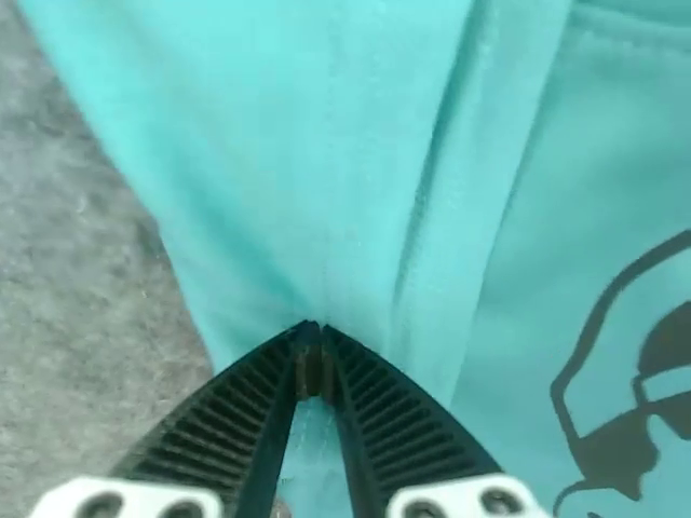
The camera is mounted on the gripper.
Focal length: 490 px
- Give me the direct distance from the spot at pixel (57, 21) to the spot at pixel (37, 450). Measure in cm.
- Approx. 14.0 centimeters
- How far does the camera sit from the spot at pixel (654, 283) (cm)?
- Approx. 11.3 centimeters
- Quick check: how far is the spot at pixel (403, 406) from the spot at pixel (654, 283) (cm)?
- Approx. 6.6 centimeters
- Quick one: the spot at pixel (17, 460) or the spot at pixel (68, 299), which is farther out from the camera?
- The spot at pixel (17, 460)
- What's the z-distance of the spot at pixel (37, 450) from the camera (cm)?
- Approx. 16.3 centimeters
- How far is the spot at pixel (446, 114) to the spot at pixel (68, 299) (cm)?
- Approx. 10.7 centimeters
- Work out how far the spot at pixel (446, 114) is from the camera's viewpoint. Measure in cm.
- Approx. 10.2 centimeters
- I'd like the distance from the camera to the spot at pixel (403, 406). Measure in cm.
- Approx. 9.8 centimeters
